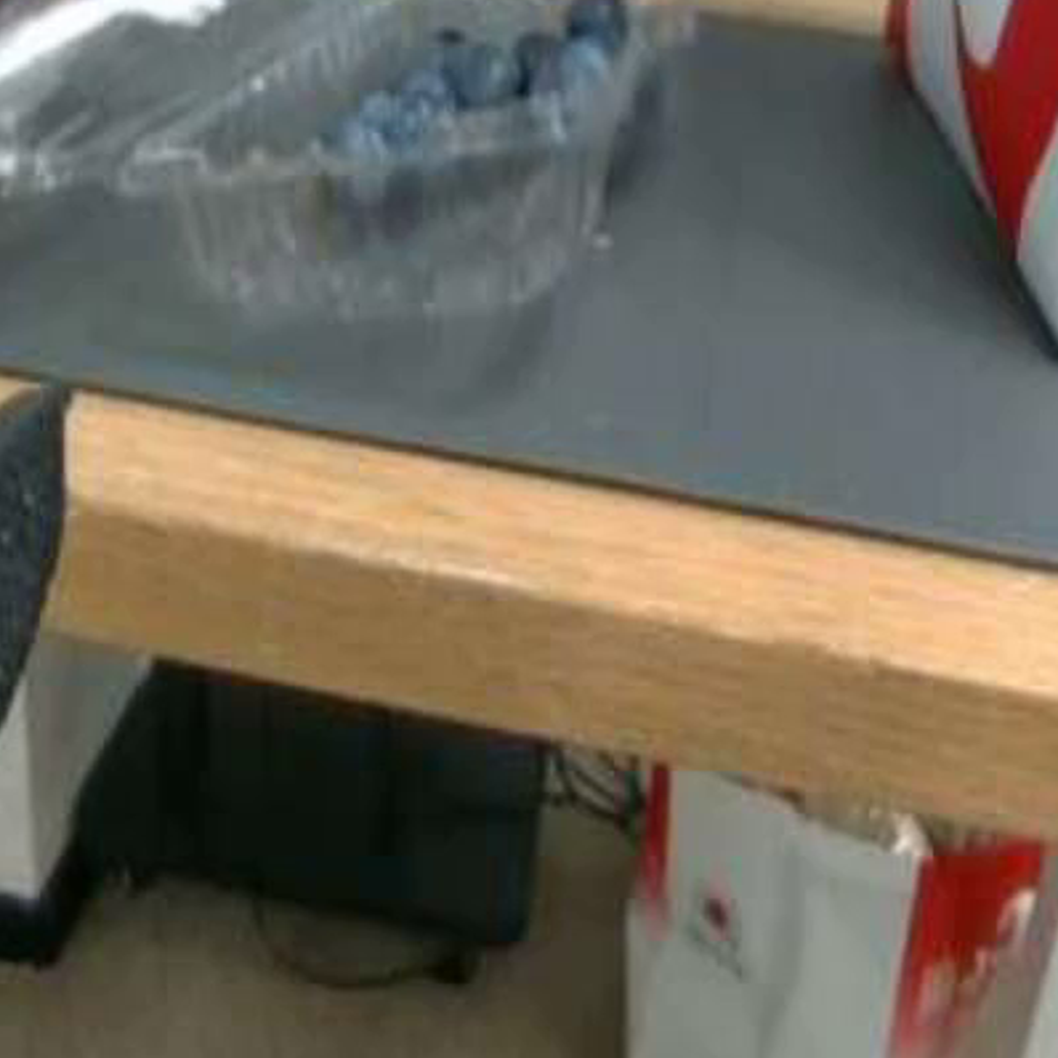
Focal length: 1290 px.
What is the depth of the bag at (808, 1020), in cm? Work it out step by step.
Actual size ≈ 24.9 cm
Endpoints: (629, 982), (953, 1052)
Size in pixels = √((953 - 629)² + (1052 - 982)²) = 331 px
Depth = focal length · actual size / size in pixels = 1290 · 24.9 / 331 = 97.0 cm
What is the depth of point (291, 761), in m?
1.28
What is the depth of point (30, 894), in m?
1.14
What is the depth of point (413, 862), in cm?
120.3
